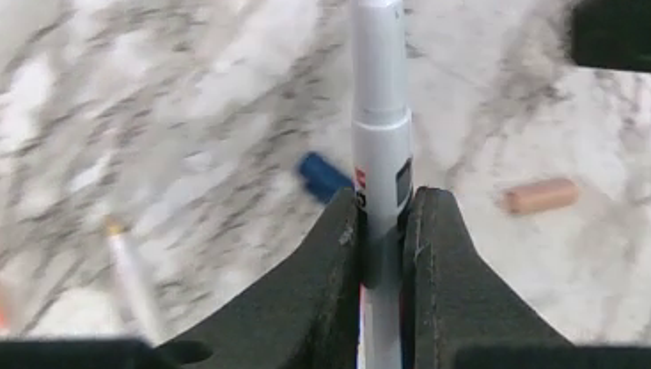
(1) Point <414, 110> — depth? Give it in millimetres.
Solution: Around 321 millimetres
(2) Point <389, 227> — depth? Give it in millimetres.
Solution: Around 135 millimetres
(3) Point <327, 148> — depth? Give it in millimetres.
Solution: Around 308 millimetres
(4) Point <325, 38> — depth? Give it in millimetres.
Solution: Around 312 millimetres
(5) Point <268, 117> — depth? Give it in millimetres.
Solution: Around 302 millimetres
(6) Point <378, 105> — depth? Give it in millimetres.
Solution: Around 122 millimetres
